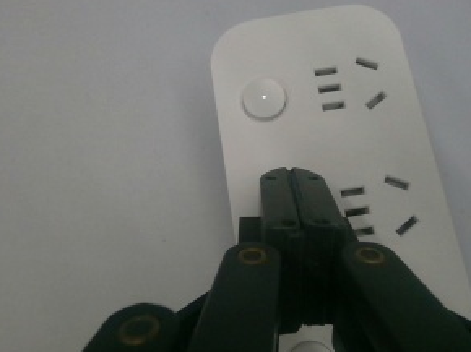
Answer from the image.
### What width must the gripper clear to close on the round white button seen at (263, 91) in cm? Just the number.
1.4

### How far away does the round white button seen at (263, 91) sit from the point where this was shot in cm? Just the number.
11.8

### What's the distance to the white power strip seen at (320, 114) from the camera position in cm? Just the number.
11.6

### how far apart the round white button seen at (263, 91) and the white power strip seen at (320, 114)
[cm] Just the number.
2.0

